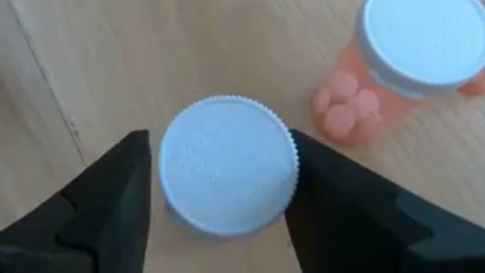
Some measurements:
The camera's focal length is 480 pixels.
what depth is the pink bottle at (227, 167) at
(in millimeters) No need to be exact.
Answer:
87mm
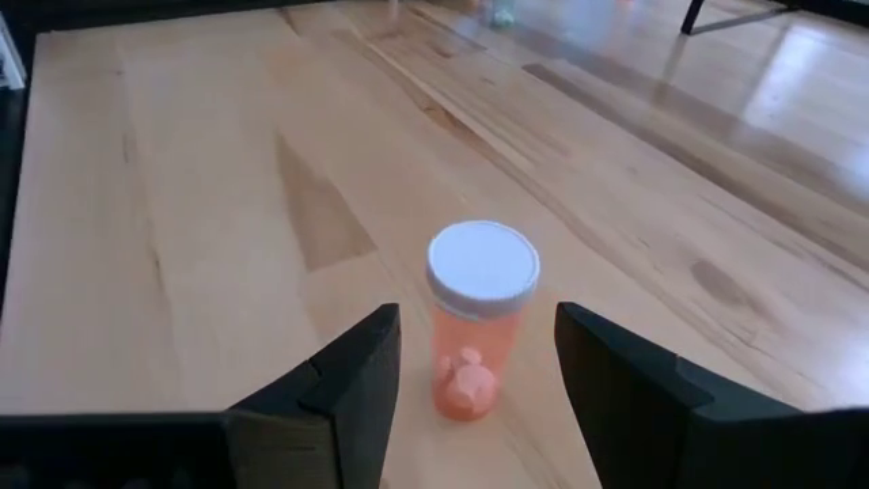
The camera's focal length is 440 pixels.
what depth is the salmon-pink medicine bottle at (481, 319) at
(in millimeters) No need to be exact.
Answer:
98mm
